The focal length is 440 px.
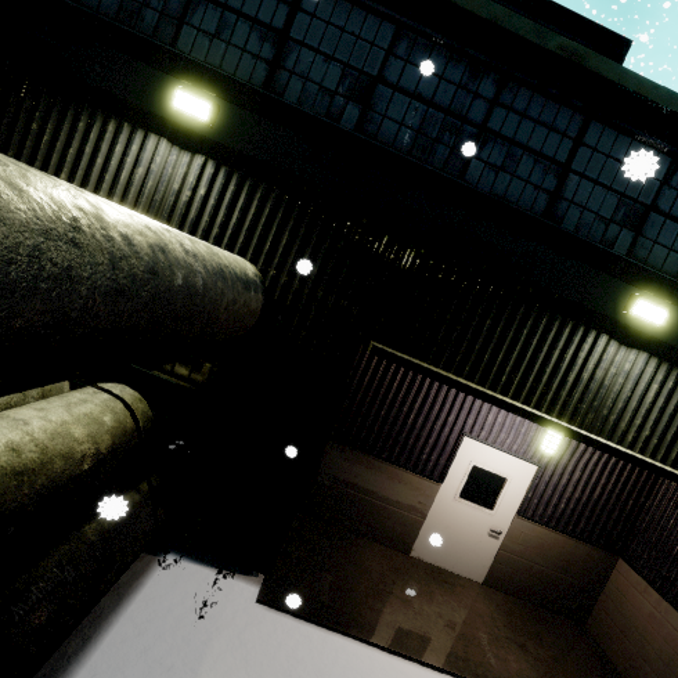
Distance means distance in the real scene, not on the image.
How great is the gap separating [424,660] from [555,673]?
94.5 inches

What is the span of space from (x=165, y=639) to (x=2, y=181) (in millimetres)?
4681

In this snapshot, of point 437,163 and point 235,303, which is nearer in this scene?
point 235,303

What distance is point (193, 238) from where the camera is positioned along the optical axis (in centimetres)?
383

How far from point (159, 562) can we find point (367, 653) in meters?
2.78

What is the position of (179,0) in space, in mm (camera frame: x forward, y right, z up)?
(5679, -1910, 4082)

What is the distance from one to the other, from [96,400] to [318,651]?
3.84 metres

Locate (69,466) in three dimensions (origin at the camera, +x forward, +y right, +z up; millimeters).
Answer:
(4074, -2376, -1148)

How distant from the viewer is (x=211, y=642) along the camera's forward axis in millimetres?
4700

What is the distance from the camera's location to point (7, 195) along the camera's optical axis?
5.32 ft

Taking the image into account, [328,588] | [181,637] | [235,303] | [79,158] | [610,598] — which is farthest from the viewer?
[610,598]

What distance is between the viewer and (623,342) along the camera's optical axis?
219 inches

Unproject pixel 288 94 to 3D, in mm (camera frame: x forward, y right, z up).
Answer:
(5693, -607, 3026)

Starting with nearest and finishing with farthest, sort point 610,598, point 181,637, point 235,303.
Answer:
point 235,303
point 181,637
point 610,598

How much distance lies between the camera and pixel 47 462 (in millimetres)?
3836

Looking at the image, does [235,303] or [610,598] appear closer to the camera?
[235,303]

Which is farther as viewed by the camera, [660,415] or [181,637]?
[660,415]

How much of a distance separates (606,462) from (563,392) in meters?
3.19

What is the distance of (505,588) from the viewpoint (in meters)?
7.92

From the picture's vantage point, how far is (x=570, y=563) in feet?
25.7

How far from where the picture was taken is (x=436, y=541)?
12.3 ft

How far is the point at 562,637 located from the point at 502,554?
5.16 ft

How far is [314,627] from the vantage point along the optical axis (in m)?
5.45
